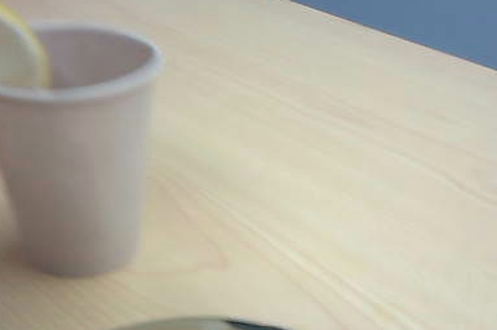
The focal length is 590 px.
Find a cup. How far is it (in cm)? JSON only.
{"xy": [69, 141], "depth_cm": 21.4}
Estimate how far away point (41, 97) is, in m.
0.20
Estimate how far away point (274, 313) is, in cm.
25.7
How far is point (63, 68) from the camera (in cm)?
26.2
